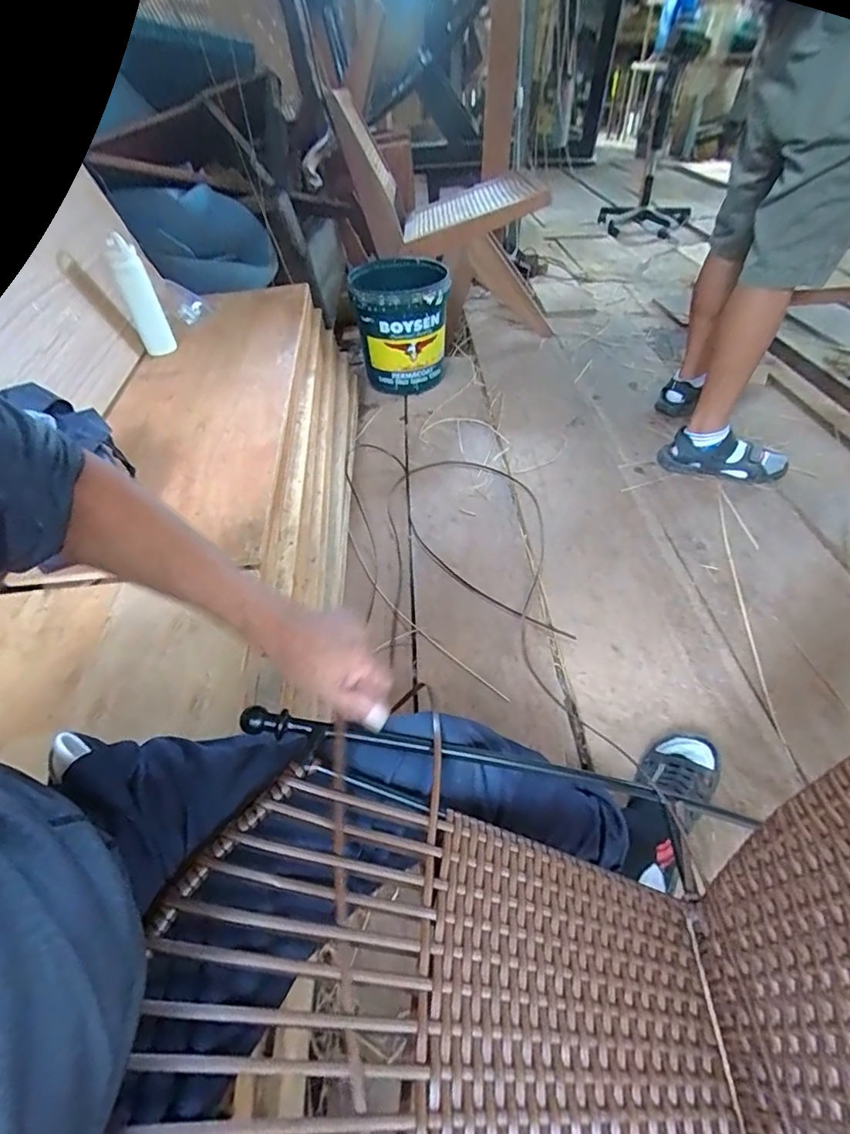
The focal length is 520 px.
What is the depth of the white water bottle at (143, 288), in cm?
115.4
